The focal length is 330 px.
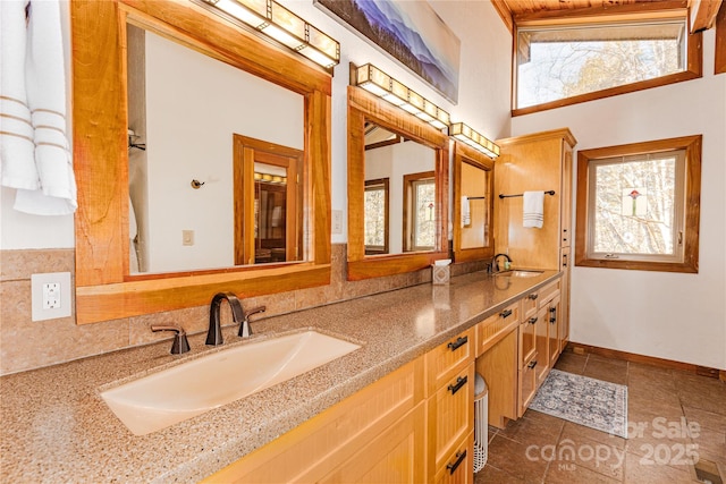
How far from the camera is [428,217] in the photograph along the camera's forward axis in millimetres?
2303

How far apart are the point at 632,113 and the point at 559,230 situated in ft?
4.47

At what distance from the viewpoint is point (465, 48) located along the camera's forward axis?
278 cm

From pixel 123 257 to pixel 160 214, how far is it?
0.59 ft

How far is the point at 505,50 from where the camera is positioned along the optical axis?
353 centimetres

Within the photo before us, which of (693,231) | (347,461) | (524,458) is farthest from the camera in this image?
(693,231)

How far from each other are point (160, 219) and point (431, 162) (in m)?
1.78

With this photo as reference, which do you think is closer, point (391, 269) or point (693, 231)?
point (391, 269)

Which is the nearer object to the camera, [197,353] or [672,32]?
[197,353]

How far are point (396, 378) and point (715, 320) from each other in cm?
337

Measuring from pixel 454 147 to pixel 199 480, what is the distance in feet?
8.20

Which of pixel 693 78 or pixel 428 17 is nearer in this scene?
pixel 428 17

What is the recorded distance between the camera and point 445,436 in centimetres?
124

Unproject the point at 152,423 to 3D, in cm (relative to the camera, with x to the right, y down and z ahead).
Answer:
(-46, 40, 72)

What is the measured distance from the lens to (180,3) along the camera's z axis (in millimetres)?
1029

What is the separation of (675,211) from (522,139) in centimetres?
148

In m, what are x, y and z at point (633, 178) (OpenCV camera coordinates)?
(2.61, -0.61, 3.17)

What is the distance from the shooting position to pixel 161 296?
100 cm

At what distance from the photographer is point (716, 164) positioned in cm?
272

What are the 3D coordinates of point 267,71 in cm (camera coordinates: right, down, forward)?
(-38, -67, 129)

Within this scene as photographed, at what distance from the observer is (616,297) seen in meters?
3.19

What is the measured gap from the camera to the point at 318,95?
1470 millimetres

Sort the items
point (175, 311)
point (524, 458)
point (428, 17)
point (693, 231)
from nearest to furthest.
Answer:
point (175, 311) < point (524, 458) < point (428, 17) < point (693, 231)
